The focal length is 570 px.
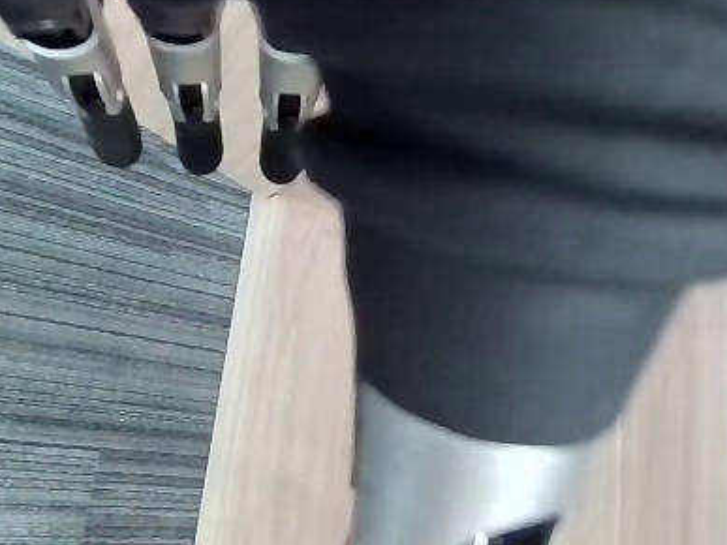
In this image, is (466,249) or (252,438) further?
(252,438)

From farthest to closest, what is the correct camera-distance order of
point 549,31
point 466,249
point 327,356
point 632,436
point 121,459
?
point 327,356
point 121,459
point 632,436
point 466,249
point 549,31

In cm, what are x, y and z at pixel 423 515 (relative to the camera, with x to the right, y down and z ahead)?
(0.8, 3.5, 8.2)

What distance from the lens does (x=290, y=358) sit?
60.1cm

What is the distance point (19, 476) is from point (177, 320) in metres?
0.209

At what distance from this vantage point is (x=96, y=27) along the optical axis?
111 millimetres

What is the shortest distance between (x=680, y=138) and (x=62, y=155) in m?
0.593

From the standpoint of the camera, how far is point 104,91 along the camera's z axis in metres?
0.135

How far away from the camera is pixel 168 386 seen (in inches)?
22.77

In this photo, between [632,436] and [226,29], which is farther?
[226,29]

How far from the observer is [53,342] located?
1.690ft

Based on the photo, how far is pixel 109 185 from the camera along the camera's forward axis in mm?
566

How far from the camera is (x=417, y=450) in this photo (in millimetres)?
82

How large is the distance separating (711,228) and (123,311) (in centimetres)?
56.6

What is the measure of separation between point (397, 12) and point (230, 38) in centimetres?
37.2

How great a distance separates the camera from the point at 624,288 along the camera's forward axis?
76 mm

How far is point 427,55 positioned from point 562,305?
0.126 ft

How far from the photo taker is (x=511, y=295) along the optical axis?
0.234 ft

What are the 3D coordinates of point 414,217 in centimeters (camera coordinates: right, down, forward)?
(0.6, -0.7, 7.0)

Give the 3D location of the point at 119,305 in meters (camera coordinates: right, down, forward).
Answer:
(-0.254, 0.033, 0.556)

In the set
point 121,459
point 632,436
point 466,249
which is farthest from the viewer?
point 121,459

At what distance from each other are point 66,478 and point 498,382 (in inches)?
21.96

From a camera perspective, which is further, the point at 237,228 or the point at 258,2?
the point at 237,228
